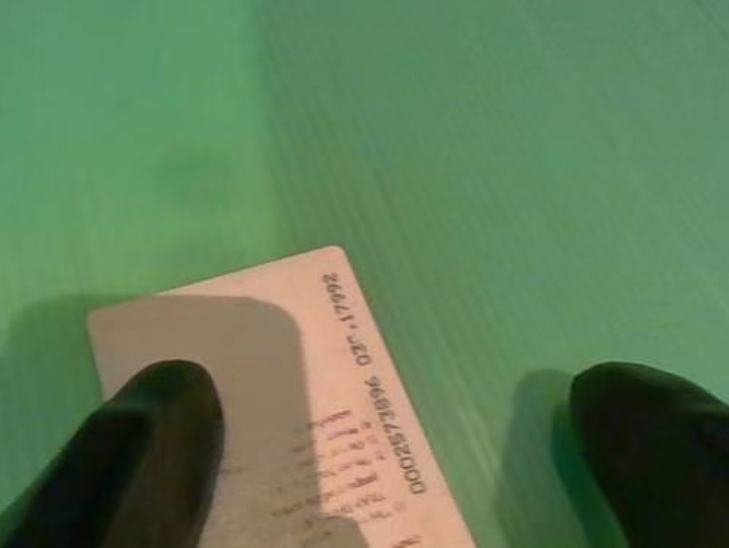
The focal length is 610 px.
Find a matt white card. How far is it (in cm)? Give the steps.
Position in the image: (334, 510)
Edge pixels: (202, 536), (424, 437)
Apparent span = √((424 − 202)² + (536 − 437)²) = 243 px
True span ≈ 4.0 cm
Depth = focal length × true span ÷ apparent span = 610 × 4.0 ÷ 243 = 10.0 cm
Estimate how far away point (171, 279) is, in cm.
11.2
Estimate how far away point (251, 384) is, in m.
0.104
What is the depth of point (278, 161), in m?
0.124
